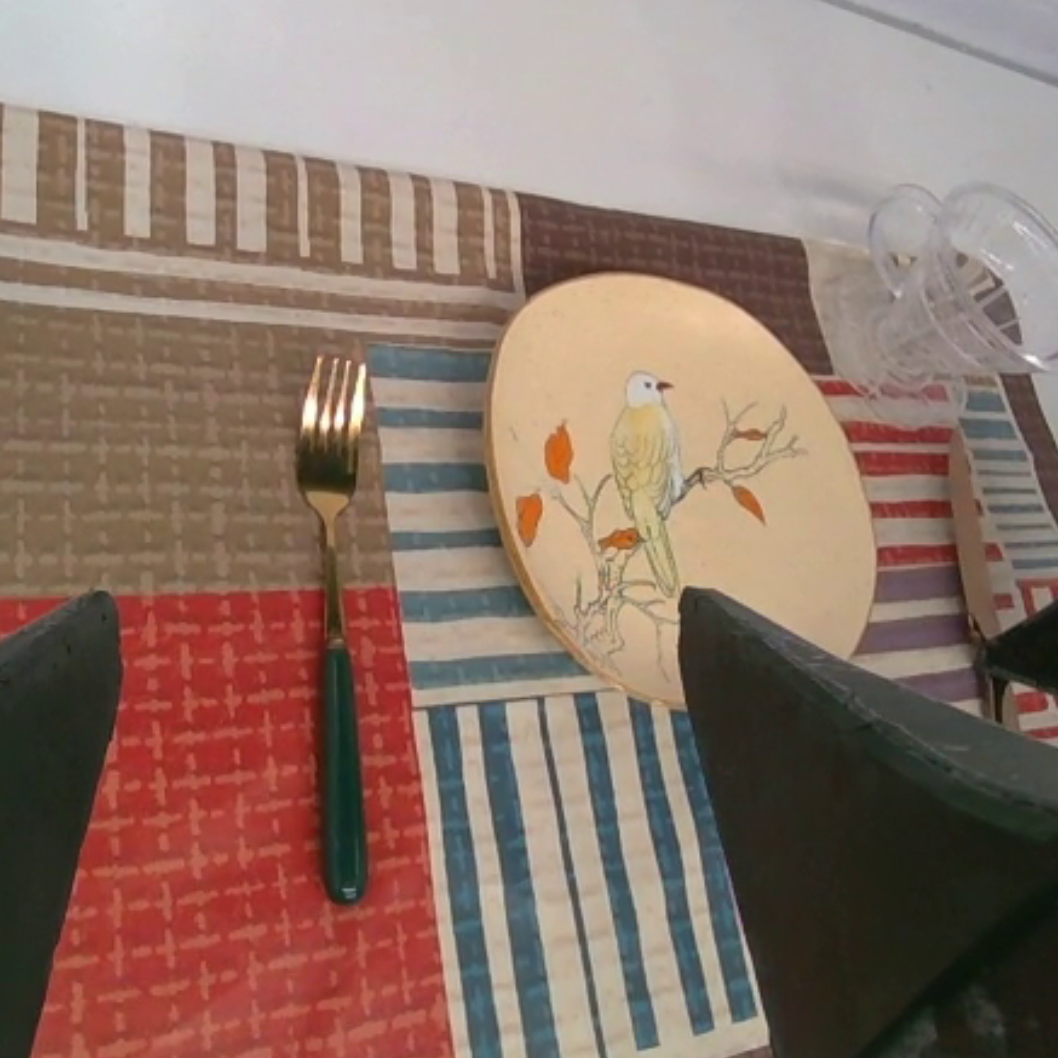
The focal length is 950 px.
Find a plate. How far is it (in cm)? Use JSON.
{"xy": [664, 451], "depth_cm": 42.0}
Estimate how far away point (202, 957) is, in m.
0.285
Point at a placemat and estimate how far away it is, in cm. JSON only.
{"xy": [139, 291], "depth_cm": 35.5}
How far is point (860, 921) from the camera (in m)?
0.091
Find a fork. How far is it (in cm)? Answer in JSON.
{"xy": [337, 391], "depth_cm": 36.9}
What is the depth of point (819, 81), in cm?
59.2
